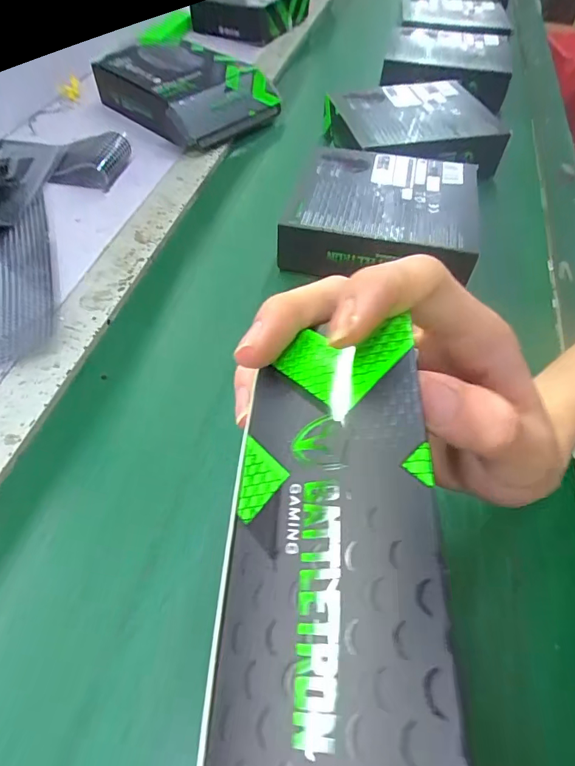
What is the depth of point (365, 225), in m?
0.44
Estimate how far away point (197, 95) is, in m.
0.60
